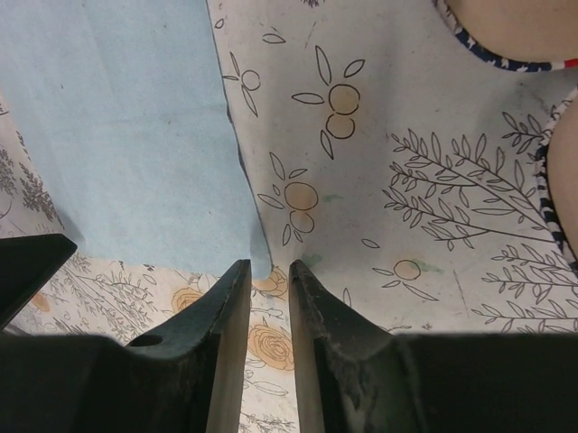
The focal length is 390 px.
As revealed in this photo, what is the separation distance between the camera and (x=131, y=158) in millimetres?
167

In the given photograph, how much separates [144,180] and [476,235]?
0.131 m

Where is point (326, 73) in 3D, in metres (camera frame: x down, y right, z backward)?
(-0.041, 0.011, -0.113)

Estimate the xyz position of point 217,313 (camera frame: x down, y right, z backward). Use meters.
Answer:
(0.023, -0.017, -0.091)

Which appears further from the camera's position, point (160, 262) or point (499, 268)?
point (160, 262)

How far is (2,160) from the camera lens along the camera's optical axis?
220mm

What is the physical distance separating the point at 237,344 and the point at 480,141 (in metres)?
0.082

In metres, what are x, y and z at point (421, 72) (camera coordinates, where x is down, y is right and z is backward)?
(-0.037, 0.034, -0.102)

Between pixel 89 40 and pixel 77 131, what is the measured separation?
1.78 inches

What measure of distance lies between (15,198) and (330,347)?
245 millimetres

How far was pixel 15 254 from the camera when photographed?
0.616 ft

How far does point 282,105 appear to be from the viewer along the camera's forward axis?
0.407 ft

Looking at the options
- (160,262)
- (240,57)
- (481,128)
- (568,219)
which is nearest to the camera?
(568,219)

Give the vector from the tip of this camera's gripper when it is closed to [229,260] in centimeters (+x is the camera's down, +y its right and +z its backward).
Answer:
(-0.1, -1.8, -1.8)

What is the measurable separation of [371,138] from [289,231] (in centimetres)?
4.8

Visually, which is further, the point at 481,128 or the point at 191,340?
the point at 481,128

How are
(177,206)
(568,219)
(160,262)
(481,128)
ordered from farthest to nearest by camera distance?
(160,262), (177,206), (481,128), (568,219)

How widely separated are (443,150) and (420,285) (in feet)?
0.153

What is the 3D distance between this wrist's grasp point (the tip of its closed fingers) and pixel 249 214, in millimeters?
22

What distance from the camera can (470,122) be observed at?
10.2 centimetres

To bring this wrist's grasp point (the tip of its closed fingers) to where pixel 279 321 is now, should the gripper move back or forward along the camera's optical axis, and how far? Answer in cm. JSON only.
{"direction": "forward", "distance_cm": 2.1}

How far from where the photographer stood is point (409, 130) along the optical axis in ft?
0.361

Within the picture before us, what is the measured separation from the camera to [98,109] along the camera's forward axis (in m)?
0.163

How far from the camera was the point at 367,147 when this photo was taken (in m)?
0.118

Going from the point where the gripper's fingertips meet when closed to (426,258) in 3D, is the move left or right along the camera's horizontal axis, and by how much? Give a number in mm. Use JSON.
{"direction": "right", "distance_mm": 51}

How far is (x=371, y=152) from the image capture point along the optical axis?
0.118 metres

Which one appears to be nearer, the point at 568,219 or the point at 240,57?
the point at 568,219
